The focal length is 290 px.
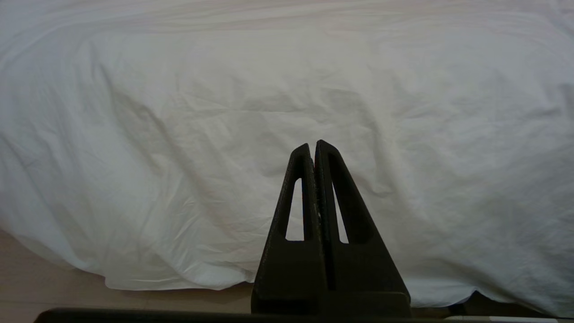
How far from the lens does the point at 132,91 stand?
1.473ft

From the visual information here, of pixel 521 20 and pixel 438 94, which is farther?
pixel 521 20

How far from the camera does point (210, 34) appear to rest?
480 mm

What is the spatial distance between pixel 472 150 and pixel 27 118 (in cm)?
69.5

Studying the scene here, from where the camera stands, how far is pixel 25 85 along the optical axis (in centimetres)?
48.3

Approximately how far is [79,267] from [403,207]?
64.9 centimetres

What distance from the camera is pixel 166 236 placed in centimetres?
48.5

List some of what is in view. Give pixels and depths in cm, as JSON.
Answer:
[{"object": "pale floor", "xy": [44, 287], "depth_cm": 80.0}]

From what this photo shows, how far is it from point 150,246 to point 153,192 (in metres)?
0.090

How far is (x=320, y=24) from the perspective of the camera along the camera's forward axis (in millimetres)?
499

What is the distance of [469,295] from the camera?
1.663 ft

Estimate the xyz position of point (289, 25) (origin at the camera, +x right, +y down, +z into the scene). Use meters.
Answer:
(0.002, -0.237, 0.499)

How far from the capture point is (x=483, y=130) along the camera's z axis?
0.404m

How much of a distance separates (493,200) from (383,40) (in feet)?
0.941

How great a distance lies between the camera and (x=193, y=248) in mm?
509

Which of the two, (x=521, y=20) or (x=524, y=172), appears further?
(x=521, y=20)

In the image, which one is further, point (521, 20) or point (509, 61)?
point (521, 20)

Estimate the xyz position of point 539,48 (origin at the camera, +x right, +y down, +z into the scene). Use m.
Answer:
(0.368, -0.171, 0.428)
